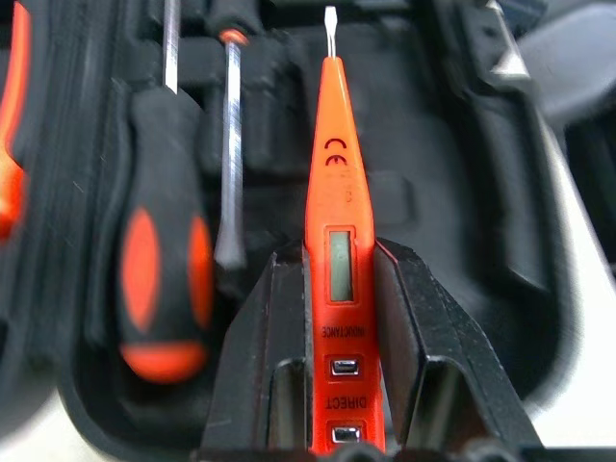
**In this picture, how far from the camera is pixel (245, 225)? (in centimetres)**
Somewhere near 12.4 cm.

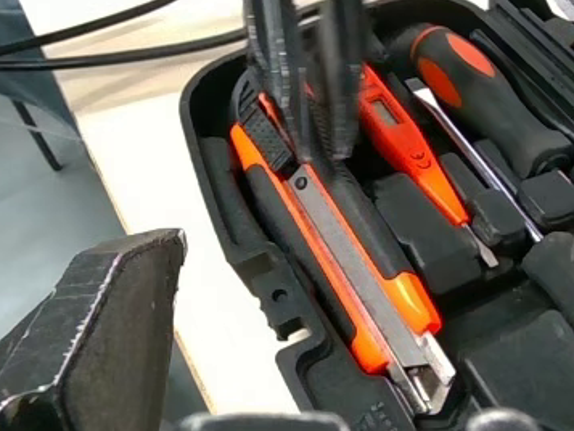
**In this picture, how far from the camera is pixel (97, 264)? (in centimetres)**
Somewhere near 7.7 cm.

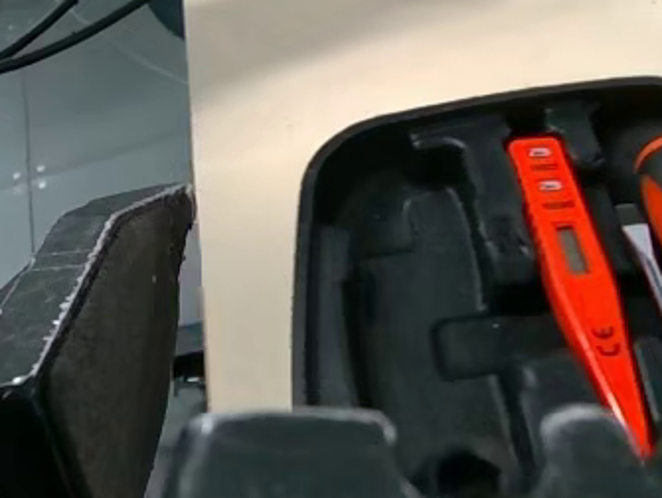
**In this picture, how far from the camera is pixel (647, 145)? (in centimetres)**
Somewhere near 24.0 cm.

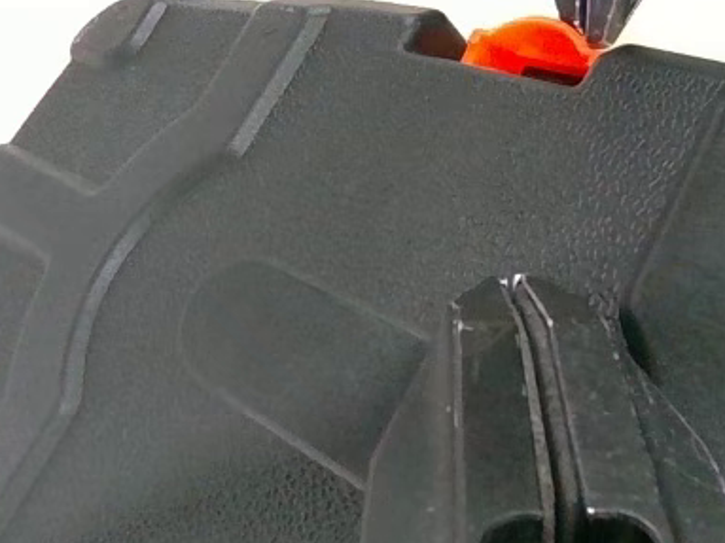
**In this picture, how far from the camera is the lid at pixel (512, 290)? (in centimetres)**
Somewhere near 9.1 cm.

